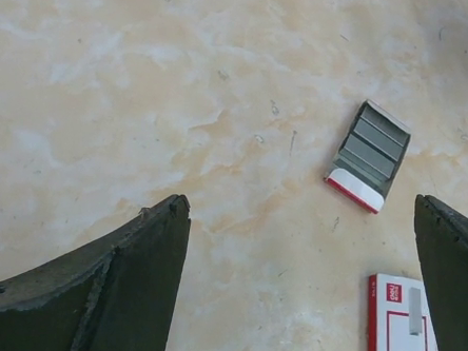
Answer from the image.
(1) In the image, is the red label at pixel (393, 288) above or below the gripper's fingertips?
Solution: Below.
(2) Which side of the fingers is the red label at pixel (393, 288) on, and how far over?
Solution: Right by 5.3 centimetres.
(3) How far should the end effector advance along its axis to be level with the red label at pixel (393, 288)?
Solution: Around 2.5 centimetres.
